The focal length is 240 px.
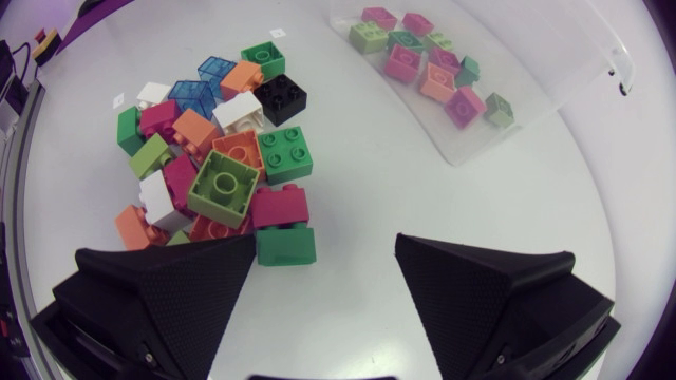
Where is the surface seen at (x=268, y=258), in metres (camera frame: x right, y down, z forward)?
(-0.032, 0.042, 0.120)

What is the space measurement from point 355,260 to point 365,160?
7.7cm

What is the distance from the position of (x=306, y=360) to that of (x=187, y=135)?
17.0 centimetres

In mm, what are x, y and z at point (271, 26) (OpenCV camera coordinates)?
(-68, -182, 242)

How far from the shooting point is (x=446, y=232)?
0.173m

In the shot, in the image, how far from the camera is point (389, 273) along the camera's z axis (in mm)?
156

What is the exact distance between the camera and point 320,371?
0.123m

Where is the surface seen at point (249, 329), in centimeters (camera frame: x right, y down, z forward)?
(-5.1, 9.9, 12.8)

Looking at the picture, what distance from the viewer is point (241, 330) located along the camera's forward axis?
12.7cm

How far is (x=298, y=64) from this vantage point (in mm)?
219

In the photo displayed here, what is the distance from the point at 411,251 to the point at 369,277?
2.94 inches

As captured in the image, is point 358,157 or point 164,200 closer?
point 164,200

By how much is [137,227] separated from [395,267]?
17.5 cm

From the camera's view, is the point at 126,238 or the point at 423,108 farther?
the point at 423,108

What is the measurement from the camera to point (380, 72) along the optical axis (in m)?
0.224

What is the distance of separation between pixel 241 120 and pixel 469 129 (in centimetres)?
16.7

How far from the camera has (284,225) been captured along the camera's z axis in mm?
134

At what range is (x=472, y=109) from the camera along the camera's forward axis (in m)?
0.144

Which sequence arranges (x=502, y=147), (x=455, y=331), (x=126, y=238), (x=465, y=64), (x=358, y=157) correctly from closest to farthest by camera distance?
(x=455, y=331) → (x=126, y=238) → (x=465, y=64) → (x=358, y=157) → (x=502, y=147)

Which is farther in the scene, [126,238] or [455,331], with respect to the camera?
[126,238]

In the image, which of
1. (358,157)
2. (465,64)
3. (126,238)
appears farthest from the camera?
(358,157)

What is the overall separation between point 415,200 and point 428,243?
0.107 meters

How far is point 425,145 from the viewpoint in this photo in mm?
202
